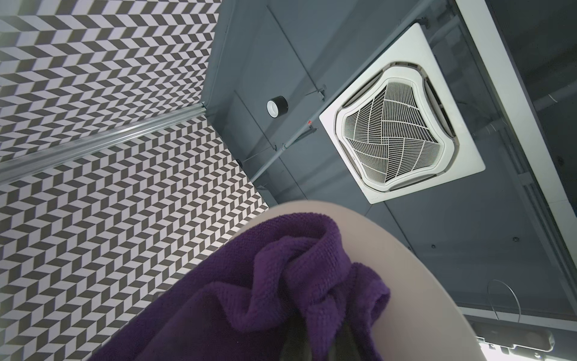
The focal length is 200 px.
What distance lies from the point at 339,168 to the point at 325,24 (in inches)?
42.81

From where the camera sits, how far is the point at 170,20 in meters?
0.417

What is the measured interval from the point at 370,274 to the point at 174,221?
2.294ft

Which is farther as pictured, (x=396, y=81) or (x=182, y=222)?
(x=396, y=81)

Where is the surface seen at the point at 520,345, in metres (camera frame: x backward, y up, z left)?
(-0.368, -0.275, -0.411)

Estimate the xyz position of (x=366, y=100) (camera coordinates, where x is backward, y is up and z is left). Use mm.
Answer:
(-1219, 488, -420)

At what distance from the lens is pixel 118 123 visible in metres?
0.574

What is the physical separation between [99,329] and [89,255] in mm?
176

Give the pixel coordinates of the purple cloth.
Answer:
(281, 280)

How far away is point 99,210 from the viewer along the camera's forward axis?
21.88 inches

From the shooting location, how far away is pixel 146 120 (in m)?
0.632

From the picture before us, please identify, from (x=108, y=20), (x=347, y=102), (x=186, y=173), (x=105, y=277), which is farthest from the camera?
(x=347, y=102)

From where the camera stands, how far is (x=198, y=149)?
2.345 ft

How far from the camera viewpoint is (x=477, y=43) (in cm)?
80.3

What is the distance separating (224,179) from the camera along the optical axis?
743 millimetres

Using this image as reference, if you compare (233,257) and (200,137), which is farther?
(200,137)

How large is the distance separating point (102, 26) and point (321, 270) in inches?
20.86

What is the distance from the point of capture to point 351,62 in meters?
1.499
